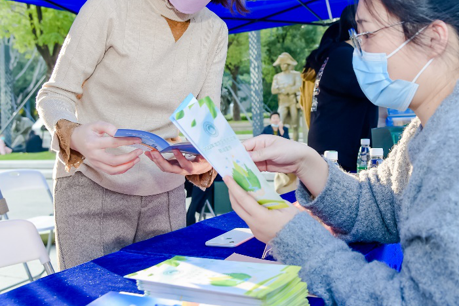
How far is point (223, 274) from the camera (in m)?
1.105
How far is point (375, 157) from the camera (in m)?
2.801
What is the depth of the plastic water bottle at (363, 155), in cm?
329.1
